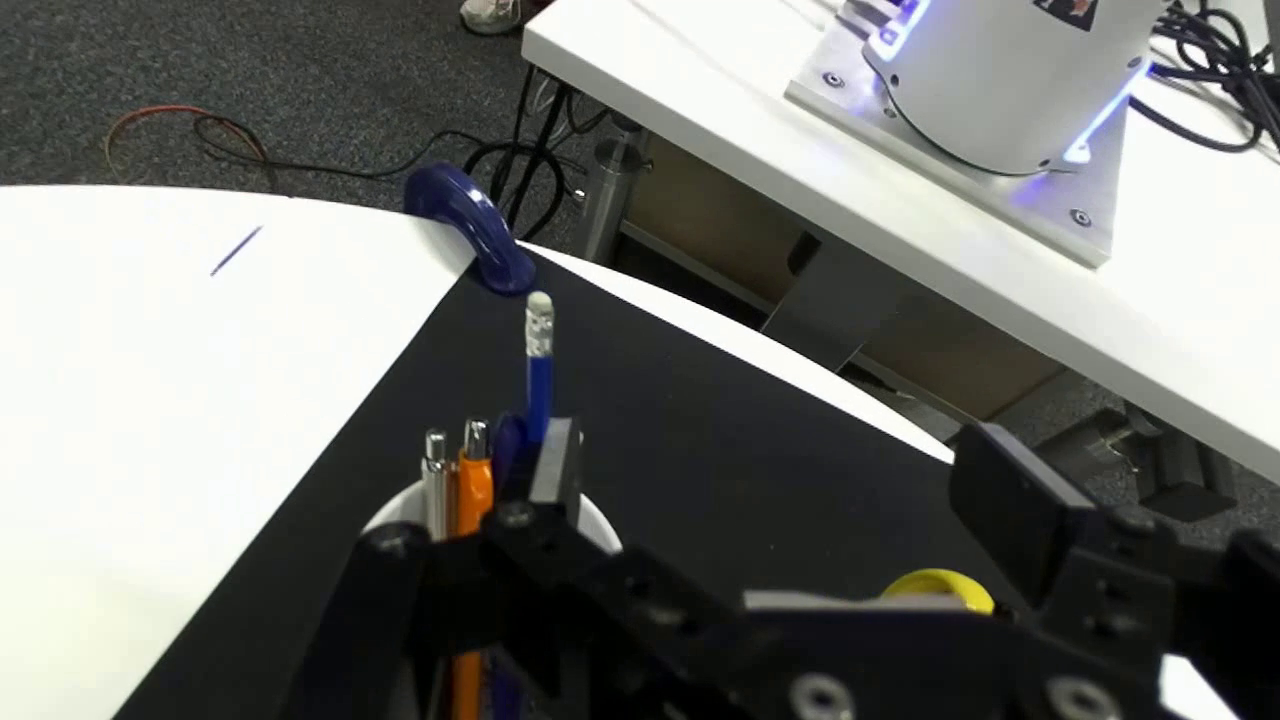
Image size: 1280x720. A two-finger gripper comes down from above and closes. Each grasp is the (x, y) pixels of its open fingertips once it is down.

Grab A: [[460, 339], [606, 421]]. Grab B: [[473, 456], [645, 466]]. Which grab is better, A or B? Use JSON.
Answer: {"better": "A", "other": "misses"}

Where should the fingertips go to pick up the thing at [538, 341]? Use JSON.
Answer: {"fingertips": [[485, 386], [579, 375]]}

